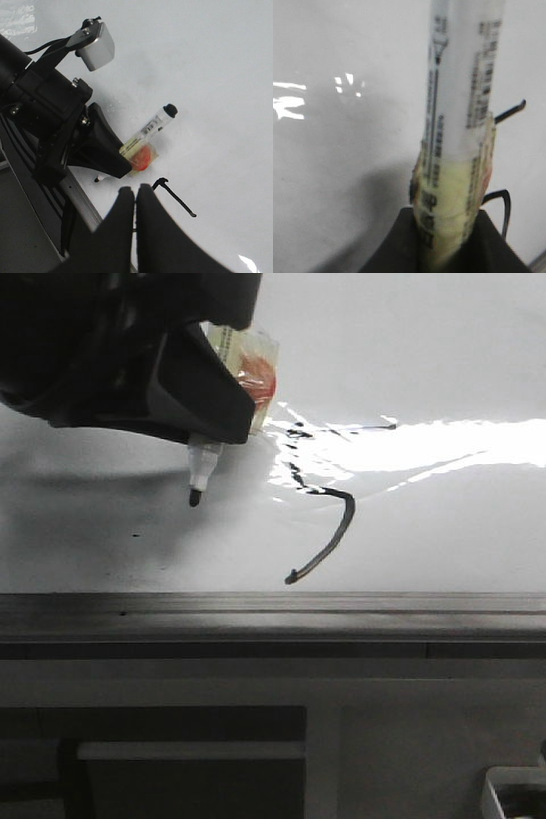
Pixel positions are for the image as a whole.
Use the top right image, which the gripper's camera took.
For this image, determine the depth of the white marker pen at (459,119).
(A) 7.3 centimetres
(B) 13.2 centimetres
A
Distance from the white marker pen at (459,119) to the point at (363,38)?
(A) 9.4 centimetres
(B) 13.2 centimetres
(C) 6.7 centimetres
C
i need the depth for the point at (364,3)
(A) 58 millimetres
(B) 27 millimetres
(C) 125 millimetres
C
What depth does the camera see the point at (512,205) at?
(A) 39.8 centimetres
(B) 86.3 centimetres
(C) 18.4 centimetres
C
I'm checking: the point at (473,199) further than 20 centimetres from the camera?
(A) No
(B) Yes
A
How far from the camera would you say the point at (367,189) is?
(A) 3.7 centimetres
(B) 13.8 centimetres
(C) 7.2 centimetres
B
